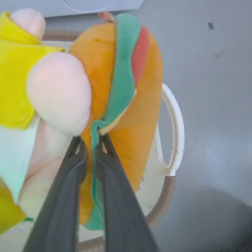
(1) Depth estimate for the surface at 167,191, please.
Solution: 0.218 m
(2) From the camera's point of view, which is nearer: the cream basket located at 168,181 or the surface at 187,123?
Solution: The cream basket located at 168,181
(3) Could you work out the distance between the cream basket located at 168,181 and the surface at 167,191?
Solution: 0.012 m
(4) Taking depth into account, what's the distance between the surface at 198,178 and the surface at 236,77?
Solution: 0.276 m
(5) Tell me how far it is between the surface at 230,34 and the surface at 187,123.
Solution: 0.281 m
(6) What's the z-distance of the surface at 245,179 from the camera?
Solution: 0.453 m
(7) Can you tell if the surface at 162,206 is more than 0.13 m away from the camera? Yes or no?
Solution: Yes
